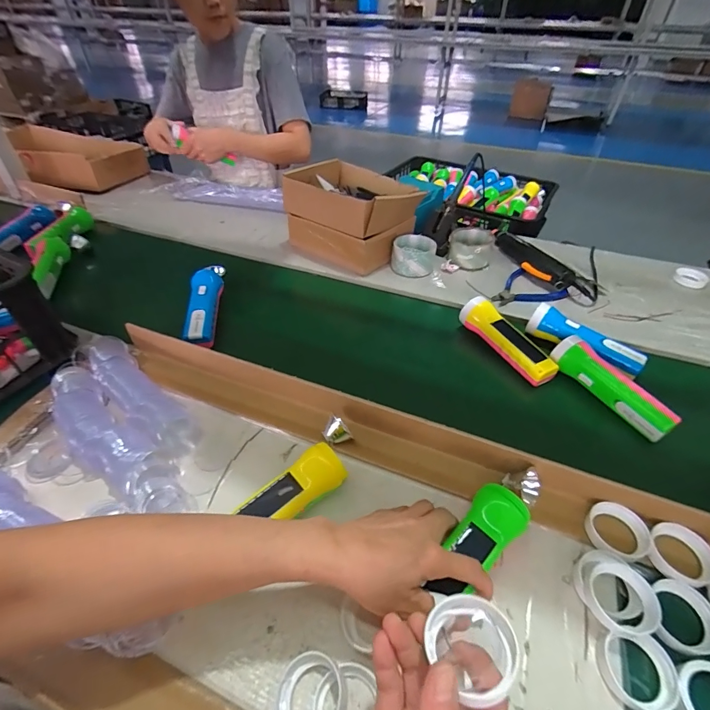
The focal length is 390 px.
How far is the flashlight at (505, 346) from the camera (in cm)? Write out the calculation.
Opposite edges: (466, 303), (548, 381)
Physical size ~ 17.0 cm
Size in pixels = sqrt((548 - 466)**2 + (381 - 303)**2) = 113 px
Depth = focal length * physical size / size in pixels = 390 * 17.0 / 113 = 58.7 cm
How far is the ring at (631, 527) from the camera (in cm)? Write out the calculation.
Opposite edges: (585, 517), (650, 546)
Physical size ~ 6.9 cm
Size in pixels = sqrt((650 - 585)**2 + (546 - 517)**2) = 71 px
Depth = focal length * physical size / size in pixels = 390 * 6.9 / 71 = 37.9 cm
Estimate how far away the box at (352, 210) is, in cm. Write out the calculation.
Opposite edges: (282, 183), (412, 232)
Physical size ~ 28.7 cm
Size in pixels = sqrt((412 - 282)**2 + (232 - 183)**2) = 139 px
Depth = focal length * physical size / size in pixels = 390 * 28.7 / 139 = 80.5 cm
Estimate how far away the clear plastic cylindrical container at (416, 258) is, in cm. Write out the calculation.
Opposite edges: (390, 256), (435, 256)
Physical size ~ 8.8 cm
Size in pixels = 435 - 390 = 45 px
Depth = focal length * physical size / size in pixels = 390 * 8.8 / 45 = 76.3 cm
